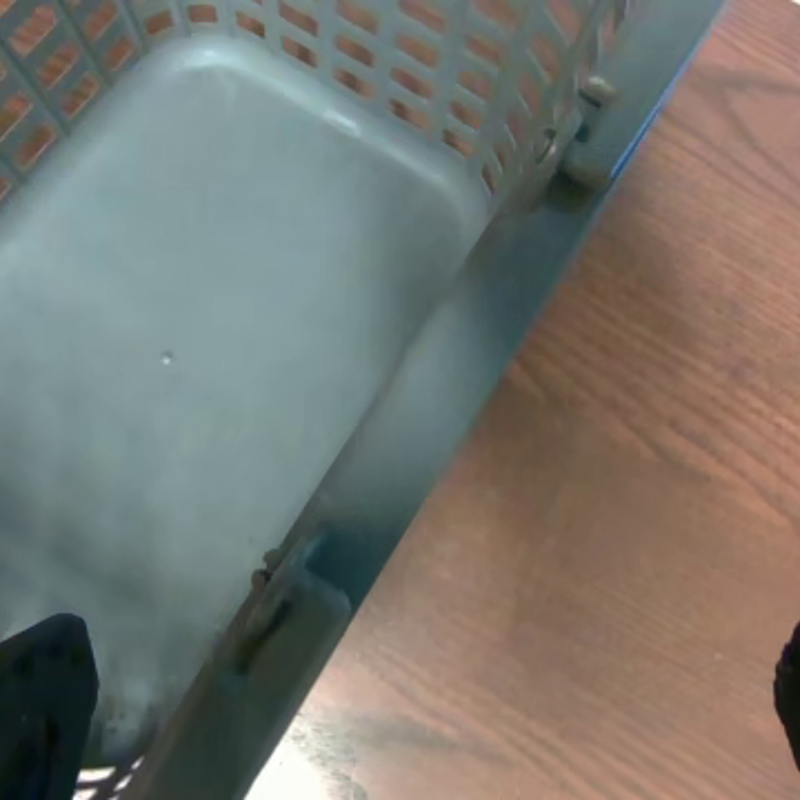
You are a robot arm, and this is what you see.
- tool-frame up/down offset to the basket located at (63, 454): 11.3 centimeters down
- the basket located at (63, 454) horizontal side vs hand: Left
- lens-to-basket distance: 36.7 centimeters
